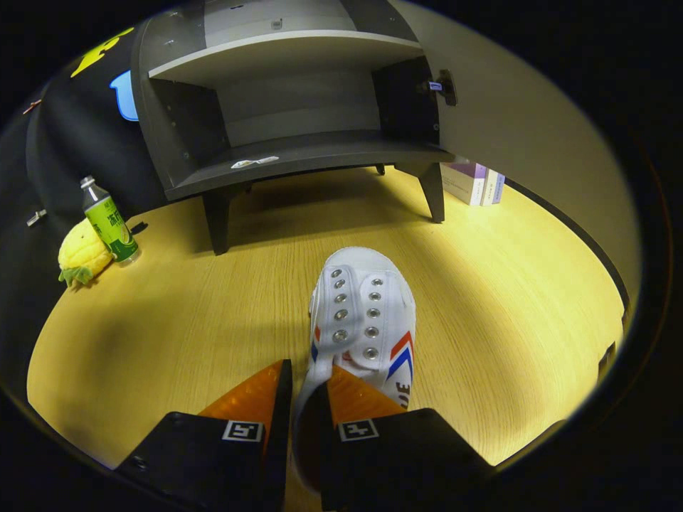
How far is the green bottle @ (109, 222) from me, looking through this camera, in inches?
~7.3 inches.
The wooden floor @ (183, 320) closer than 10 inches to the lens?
Yep.
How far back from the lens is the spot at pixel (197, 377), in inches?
~5.1 inches.
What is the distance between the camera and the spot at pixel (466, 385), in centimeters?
~12.8 centimeters.
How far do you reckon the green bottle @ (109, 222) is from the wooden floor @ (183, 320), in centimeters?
~19.6 centimeters.
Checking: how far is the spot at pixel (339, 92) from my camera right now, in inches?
~12.9 inches.
